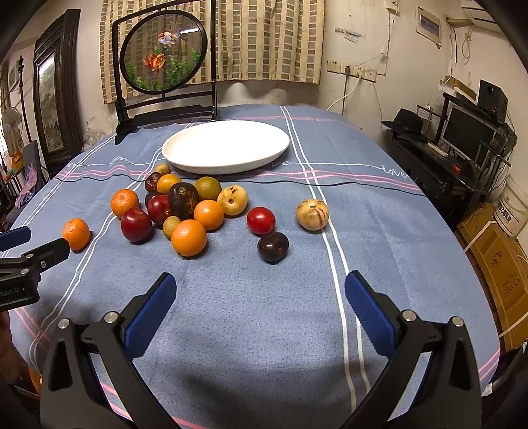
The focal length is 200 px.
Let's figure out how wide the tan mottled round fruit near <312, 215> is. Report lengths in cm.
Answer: My estimate is 3.8 cm.
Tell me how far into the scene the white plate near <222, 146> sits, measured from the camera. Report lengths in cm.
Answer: Maybe 40.9 cm.
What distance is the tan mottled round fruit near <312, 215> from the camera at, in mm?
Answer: Estimated at 221 mm.
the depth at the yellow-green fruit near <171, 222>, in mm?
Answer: Around 215 mm.
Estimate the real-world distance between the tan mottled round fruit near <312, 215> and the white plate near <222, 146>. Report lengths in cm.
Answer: approx 27.6 cm
